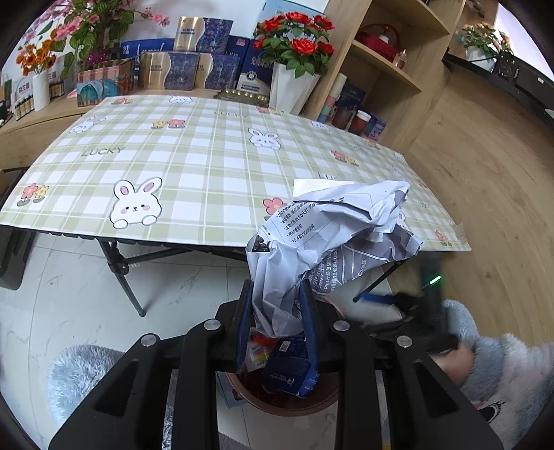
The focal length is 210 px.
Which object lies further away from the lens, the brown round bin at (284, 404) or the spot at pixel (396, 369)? the brown round bin at (284, 404)
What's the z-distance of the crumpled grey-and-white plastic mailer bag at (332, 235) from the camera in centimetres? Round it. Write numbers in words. thirteen centimetres
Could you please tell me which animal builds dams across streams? The beaver.
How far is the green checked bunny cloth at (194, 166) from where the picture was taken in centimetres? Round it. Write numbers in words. thirty-one centimetres
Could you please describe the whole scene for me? A gripper holds a crumpled, printed grey-and-white sheet or bag above a round brown container on a pale tiled floor. Behind it is a table covered with a checked cloth decorated with bunnies and flowers. Flowers, boxes and wooden shelving are at the back, and a person's arm is partly visible on the right.
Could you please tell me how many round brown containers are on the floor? There is one round brown container on the floor.
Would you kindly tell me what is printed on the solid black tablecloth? The tablecloth is actually pale and checked, with bunnies and flowers.
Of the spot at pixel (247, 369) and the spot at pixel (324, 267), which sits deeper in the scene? the spot at pixel (247, 369)
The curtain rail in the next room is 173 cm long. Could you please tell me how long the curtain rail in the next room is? The curtain rail in the next room is 173 cm long.
